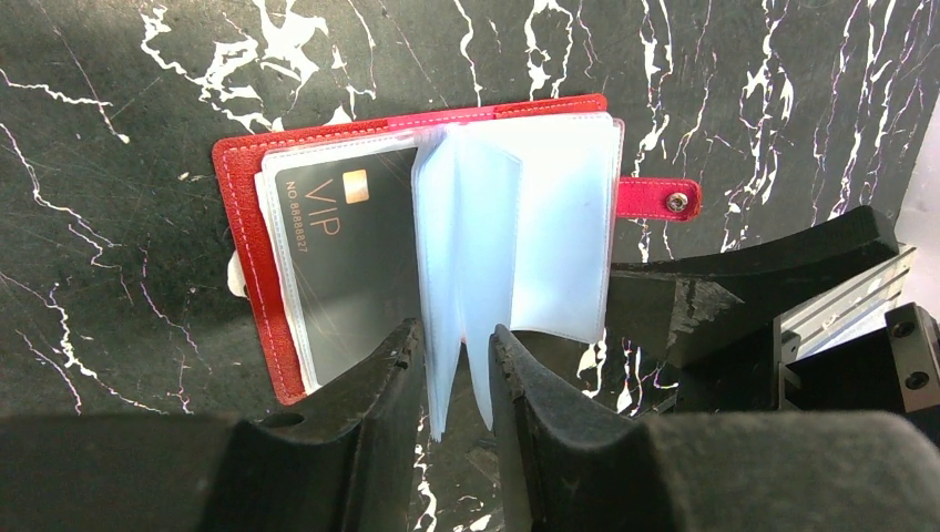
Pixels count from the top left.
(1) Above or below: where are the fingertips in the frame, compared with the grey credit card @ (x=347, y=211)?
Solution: Below
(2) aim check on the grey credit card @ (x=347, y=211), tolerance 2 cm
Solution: No
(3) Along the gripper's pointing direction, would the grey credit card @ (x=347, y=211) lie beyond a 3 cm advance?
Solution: Yes
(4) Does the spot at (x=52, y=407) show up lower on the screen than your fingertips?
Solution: Yes
